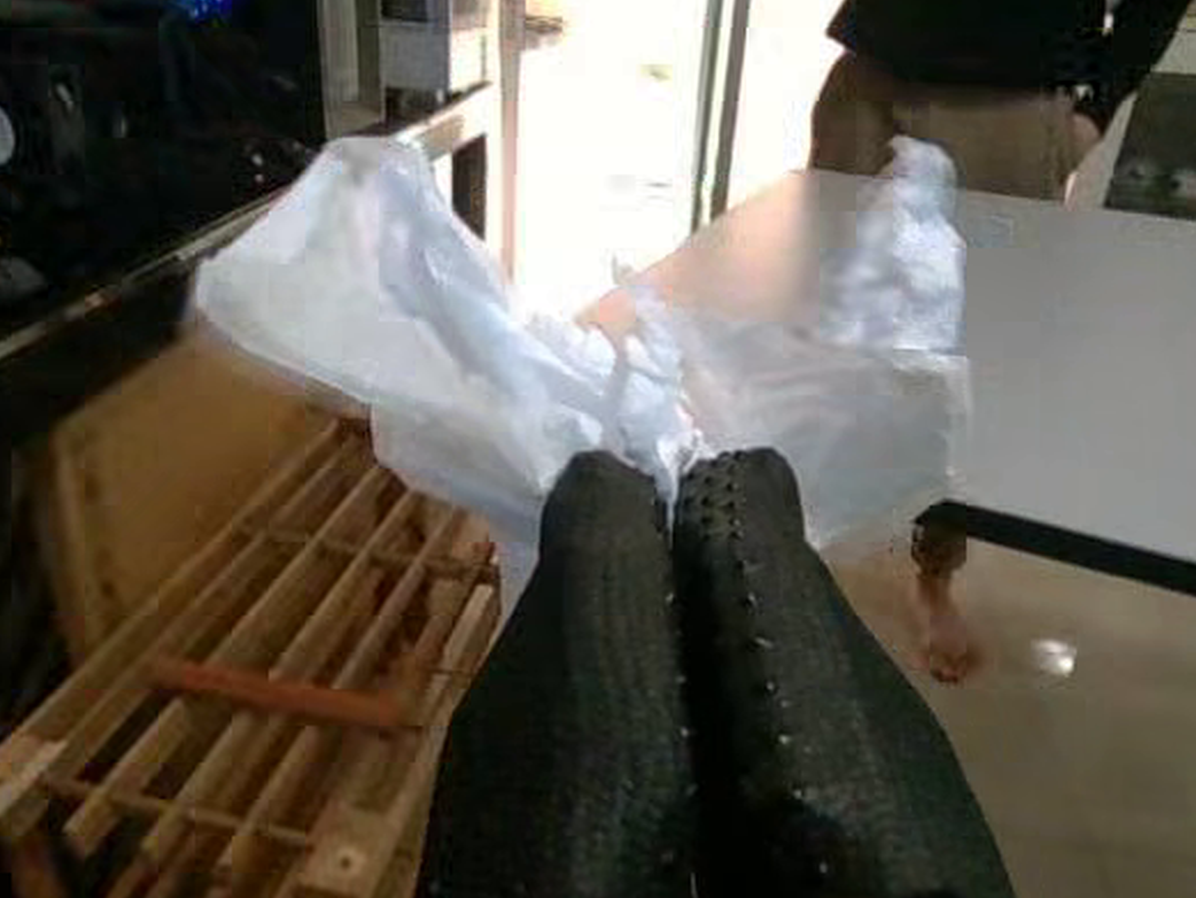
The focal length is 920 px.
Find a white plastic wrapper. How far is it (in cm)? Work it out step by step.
Location: (356, 288)
Endpoints: (275, 367), (962, 373)
Apparent span = √((962 − 275)² + (373 − 367)²) = 687 px
Physical span ≈ 8.7 cm
Distance from the camera = focal length × physical span ÷ apparent span = 920 × 8.7 ÷ 687 = 11.7 cm
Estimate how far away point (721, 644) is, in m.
0.069
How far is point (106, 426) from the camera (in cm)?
63.0
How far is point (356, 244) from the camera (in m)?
0.113
